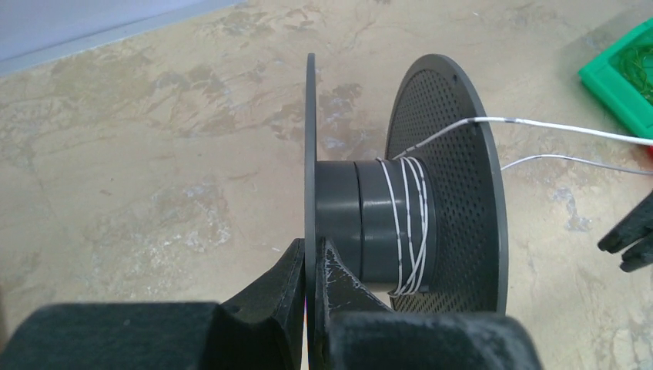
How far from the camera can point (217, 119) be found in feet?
1.281

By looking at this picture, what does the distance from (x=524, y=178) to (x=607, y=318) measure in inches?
6.87

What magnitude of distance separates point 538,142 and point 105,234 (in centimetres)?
51.7

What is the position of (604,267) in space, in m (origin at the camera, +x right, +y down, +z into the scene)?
(0.315, 0.091, 0.377)

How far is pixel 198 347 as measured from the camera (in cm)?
3.0

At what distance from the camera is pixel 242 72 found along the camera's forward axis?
0.413 metres

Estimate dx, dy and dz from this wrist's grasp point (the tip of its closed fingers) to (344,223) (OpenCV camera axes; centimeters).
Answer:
(1.4, -0.8, 1.1)

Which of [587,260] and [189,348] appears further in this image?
[587,260]

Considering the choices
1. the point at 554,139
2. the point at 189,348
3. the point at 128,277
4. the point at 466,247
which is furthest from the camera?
the point at 554,139

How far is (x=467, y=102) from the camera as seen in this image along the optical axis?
13.8 centimetres

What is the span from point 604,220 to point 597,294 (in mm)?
91

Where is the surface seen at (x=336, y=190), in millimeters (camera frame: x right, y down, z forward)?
(3, 1, 165)

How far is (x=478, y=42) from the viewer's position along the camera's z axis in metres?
0.461

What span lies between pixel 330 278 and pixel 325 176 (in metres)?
0.082

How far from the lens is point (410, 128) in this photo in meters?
0.196

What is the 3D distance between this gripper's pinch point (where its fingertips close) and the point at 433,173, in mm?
71

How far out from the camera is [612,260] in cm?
38.0

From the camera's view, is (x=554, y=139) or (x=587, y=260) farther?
(x=554, y=139)

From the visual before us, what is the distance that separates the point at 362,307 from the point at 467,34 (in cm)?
52.3

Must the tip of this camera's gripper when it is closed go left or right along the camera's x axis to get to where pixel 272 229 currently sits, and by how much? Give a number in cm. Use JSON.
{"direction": "left", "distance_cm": 5.5}

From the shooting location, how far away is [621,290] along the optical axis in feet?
1.216

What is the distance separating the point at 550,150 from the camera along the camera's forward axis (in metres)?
0.418

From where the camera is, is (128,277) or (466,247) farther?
(128,277)

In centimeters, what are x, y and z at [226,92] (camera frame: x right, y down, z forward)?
(-12.8, -11.7, 40.3)

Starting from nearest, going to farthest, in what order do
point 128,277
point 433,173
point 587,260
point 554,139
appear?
point 433,173
point 128,277
point 587,260
point 554,139

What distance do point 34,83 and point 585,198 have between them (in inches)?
26.56

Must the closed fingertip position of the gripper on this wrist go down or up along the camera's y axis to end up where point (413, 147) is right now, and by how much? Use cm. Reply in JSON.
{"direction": "up", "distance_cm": 4.8}
